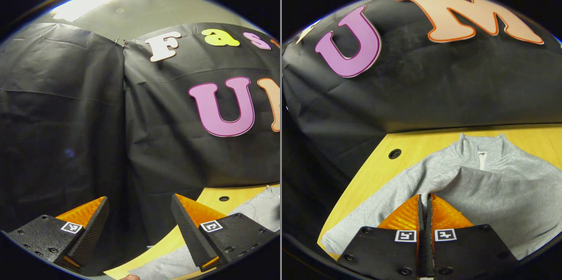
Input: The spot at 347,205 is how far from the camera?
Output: about 309 millimeters
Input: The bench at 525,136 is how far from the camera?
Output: about 299 millimeters
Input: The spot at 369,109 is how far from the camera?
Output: about 424 millimeters
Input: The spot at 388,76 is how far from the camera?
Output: about 324 millimeters
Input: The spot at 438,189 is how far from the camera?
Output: about 146 millimeters
